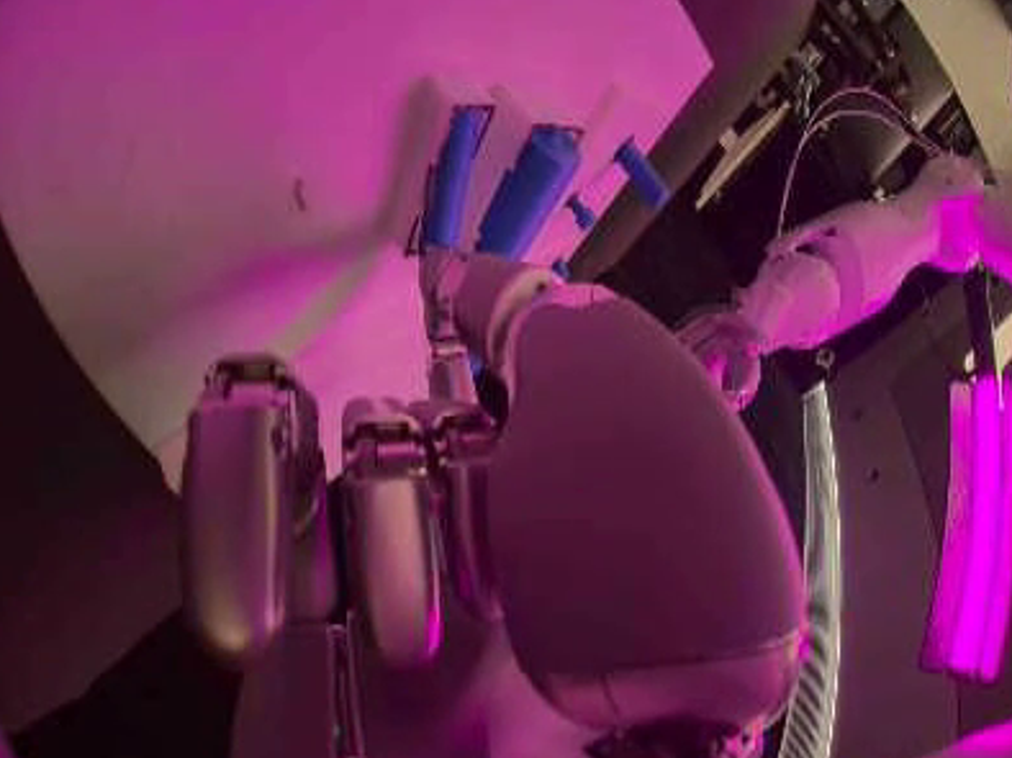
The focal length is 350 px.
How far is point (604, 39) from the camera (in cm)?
12.7
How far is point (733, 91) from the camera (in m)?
0.358
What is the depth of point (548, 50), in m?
0.112
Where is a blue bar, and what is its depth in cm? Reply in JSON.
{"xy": [550, 158], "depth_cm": 12.1}
